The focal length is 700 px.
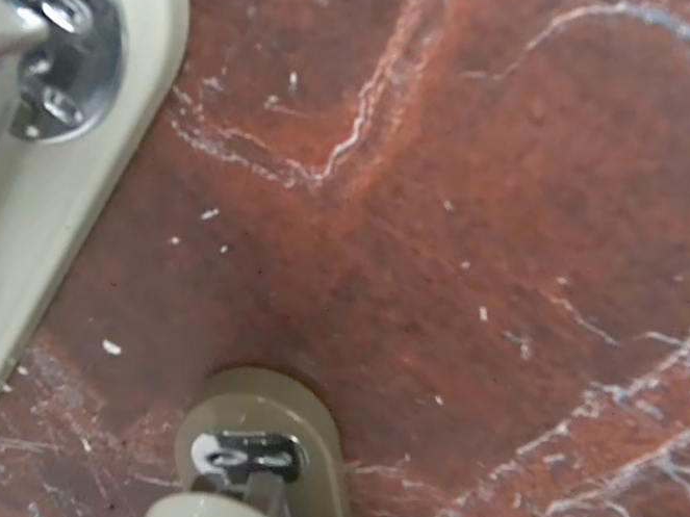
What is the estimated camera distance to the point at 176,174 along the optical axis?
10.4 centimetres

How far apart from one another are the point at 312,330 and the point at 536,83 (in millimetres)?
47

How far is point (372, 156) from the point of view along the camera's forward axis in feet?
0.33

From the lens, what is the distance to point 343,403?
0.12m

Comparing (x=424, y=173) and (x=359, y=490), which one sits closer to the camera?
(x=424, y=173)

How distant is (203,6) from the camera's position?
0.308ft

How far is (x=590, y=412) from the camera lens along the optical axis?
0.11m

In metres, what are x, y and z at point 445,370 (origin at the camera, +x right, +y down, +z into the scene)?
(0.015, 0.016, 0.113)

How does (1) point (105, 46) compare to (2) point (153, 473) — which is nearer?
(1) point (105, 46)

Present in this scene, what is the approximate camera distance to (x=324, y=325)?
11.2cm

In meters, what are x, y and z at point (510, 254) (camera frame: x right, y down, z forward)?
(0.022, -0.001, 0.104)

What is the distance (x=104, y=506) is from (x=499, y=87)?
0.10 m

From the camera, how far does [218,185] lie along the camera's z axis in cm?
10.4

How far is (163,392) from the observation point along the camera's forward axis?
12.2cm

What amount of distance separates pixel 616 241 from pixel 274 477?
58 mm

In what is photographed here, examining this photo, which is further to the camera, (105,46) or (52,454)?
(52,454)

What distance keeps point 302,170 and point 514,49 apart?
0.104 feet

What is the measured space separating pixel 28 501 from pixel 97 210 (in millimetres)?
68

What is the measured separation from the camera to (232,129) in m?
0.10

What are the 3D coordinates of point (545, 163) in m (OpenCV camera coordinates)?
(0.026, -0.012, 0.098)

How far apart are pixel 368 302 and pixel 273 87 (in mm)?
34
